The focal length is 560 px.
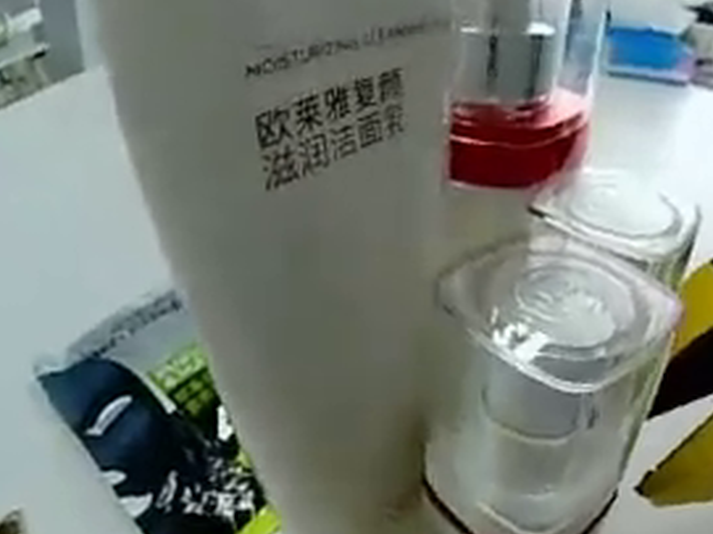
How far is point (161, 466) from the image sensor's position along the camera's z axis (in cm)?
19.1

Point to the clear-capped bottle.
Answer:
(540, 395)

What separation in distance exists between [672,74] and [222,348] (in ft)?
2.57

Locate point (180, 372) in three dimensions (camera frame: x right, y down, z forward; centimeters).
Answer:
(-7.8, 4.2, 23.1)

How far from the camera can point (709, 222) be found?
0.33m

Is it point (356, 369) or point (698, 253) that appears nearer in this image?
point (356, 369)

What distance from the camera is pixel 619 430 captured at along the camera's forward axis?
0.218 feet

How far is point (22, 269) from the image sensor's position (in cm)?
33.3

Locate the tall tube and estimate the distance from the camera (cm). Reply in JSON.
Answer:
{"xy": [285, 132], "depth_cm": 6.0}

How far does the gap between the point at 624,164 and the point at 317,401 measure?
0.40m

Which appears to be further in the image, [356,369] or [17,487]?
[17,487]

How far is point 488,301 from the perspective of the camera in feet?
0.23

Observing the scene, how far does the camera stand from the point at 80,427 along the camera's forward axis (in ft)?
0.69

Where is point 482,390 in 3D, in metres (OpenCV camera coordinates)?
(0.016, 0.016, 0.068)

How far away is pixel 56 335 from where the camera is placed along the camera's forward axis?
0.27 metres

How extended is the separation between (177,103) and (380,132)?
0.088 feet

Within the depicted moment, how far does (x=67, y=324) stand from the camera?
0.899 ft

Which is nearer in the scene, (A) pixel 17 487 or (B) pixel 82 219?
(A) pixel 17 487

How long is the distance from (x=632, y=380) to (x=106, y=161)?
1.653ft
